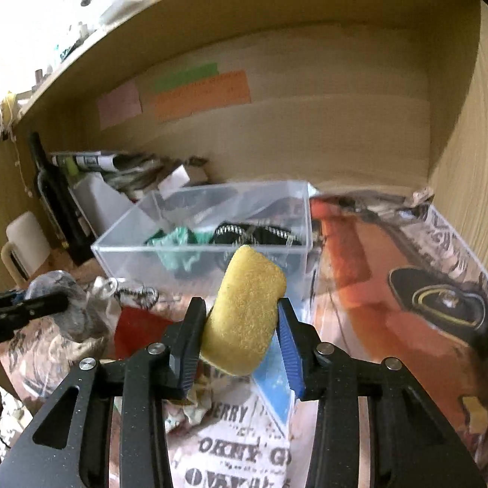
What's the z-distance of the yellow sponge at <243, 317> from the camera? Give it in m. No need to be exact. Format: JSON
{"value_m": 0.10}

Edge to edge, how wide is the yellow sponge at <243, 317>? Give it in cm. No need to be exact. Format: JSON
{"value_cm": 3}

